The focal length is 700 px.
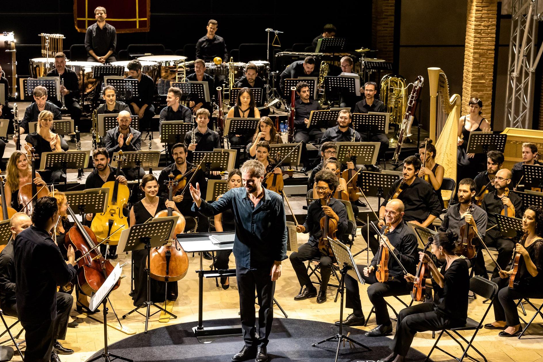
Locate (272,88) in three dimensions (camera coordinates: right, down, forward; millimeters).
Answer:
(10, -1715, 12886)

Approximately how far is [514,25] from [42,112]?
285 inches

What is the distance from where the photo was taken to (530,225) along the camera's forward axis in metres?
6.11

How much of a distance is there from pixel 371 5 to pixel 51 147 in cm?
907

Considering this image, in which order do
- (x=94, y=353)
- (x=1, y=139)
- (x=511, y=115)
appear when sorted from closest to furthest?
(x=94, y=353)
(x=1, y=139)
(x=511, y=115)

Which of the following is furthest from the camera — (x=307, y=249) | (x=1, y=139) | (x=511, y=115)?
(x=511, y=115)

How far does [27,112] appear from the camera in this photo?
9.32 meters

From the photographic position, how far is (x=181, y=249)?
645 centimetres

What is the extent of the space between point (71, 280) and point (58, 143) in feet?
12.9

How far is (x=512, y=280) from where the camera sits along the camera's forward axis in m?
6.06

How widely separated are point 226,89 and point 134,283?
625 cm

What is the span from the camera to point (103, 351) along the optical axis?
5.64 m

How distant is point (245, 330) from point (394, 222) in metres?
1.63

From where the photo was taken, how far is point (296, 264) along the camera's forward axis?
22.4 feet

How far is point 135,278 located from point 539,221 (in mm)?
3710

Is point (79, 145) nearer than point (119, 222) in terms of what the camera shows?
No

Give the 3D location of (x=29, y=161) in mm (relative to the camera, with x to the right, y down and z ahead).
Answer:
(-2630, -208, 7548)

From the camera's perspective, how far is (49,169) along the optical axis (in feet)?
25.5

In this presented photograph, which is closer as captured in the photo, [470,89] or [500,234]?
[500,234]

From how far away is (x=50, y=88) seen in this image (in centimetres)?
1011

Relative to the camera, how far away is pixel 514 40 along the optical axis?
11854 millimetres

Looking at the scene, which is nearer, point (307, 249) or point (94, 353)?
point (94, 353)

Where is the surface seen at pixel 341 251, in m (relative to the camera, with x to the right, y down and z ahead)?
(0.55, 0.56, 5.52)
